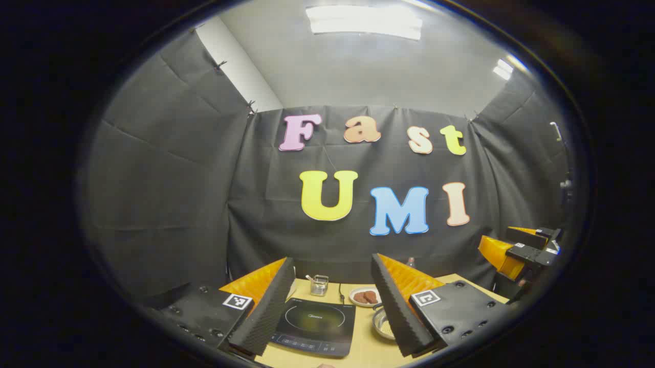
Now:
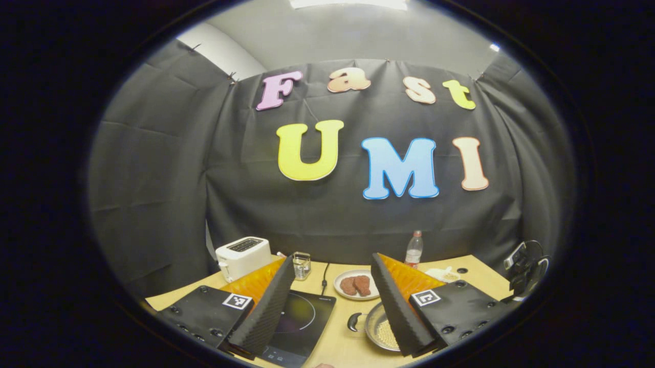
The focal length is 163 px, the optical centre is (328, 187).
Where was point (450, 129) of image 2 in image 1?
[442, 175]
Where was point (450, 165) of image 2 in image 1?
[439, 207]
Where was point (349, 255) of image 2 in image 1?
[356, 277]
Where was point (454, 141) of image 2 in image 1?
[444, 186]
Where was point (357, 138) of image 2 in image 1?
[367, 186]
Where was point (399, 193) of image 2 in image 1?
[397, 230]
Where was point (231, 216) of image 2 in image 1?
[252, 244]
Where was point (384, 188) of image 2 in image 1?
[386, 227]
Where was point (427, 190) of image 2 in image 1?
[419, 227]
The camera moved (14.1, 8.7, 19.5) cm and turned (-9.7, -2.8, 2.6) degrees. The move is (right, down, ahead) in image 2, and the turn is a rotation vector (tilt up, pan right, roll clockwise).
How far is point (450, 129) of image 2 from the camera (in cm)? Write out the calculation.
Same point in image 1: (442, 175)
Lens distortion: too large to triangulate
Estimated depth ≈ 64.4 cm
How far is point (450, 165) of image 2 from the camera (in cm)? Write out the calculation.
Same point in image 1: (439, 207)
Lens distortion: too large to triangulate
Estimated depth ≈ 63.6 cm
